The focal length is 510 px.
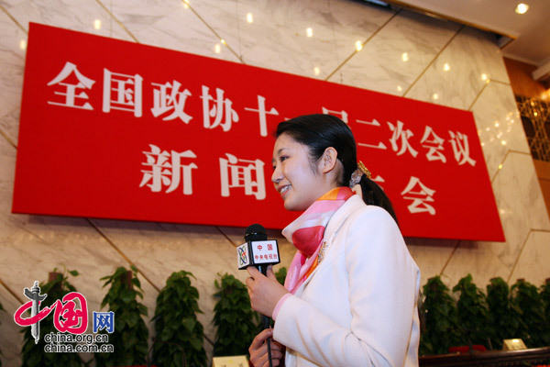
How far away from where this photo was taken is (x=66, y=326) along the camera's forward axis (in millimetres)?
2686

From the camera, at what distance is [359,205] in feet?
4.49

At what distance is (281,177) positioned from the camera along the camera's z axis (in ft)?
5.00

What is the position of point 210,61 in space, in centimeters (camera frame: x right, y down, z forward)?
(-49, -92, 381)

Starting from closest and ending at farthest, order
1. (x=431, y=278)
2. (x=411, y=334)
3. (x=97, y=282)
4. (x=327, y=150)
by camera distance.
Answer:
(x=411, y=334), (x=327, y=150), (x=97, y=282), (x=431, y=278)

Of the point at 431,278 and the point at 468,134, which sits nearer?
the point at 431,278

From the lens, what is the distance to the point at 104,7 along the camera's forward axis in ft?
12.4

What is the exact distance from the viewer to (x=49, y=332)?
2574 mm

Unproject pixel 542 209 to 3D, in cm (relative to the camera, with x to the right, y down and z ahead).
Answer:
(264, 26, 500)

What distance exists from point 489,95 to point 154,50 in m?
3.56

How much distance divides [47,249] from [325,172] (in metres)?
2.18

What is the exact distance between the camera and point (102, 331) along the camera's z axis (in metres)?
2.73

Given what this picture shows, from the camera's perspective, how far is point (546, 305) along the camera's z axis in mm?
4082

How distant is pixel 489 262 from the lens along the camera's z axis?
4473 mm

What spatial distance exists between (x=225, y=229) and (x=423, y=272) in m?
1.70

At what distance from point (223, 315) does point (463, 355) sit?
4.52 feet

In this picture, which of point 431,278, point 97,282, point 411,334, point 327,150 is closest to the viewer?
point 411,334

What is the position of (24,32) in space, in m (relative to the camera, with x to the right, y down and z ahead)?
(-1.72, -1.03, 3.46)

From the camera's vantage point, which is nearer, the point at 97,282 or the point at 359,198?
the point at 359,198

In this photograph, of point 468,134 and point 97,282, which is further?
point 468,134

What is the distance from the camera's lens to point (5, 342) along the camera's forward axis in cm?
275

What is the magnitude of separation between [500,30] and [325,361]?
5348 mm

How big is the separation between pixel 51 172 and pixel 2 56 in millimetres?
999
